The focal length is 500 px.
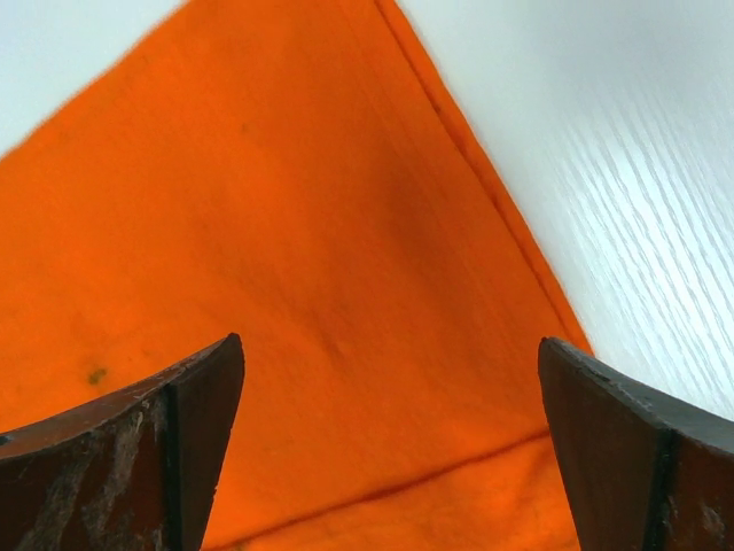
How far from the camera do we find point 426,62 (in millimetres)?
188

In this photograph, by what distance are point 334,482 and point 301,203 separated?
0.409ft

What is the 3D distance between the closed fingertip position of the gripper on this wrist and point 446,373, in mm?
62

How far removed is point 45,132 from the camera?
24.2 cm

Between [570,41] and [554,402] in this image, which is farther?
[570,41]

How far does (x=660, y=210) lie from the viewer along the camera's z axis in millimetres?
171

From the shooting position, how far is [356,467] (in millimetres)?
220

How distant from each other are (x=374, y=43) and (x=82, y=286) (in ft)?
0.58

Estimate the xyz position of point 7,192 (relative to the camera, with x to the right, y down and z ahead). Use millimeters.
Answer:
(-175, -41, 253)

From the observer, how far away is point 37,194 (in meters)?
0.25

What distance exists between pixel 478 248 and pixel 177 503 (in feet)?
0.43

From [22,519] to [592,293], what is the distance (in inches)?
6.91

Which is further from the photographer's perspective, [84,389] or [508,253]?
[84,389]

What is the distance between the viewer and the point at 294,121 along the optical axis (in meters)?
0.21

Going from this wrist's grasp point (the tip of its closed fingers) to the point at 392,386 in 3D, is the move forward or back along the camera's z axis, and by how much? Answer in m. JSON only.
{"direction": "forward", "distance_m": 0.061}

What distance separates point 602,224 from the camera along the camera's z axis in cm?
17.7

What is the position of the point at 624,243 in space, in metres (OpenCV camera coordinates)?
(0.095, -0.012, 0.176)

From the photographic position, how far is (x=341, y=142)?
201 millimetres

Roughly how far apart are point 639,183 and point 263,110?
15.0 centimetres

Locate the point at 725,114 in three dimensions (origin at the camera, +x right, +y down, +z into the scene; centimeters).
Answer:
(12.4, -5.6, 16.1)

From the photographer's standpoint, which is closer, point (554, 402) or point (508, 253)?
point (554, 402)

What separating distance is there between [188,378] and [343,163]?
11.7 cm

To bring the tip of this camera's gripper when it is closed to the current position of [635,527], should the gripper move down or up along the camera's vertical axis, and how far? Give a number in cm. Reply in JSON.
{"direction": "down", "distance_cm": 2.4}

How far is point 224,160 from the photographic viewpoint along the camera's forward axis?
21.7 centimetres

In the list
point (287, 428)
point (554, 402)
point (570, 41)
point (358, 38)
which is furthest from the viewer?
point (287, 428)

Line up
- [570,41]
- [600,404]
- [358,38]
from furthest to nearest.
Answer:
[358,38] → [570,41] → [600,404]

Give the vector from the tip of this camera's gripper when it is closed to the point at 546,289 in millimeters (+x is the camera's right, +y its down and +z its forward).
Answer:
(62, -16, 37)
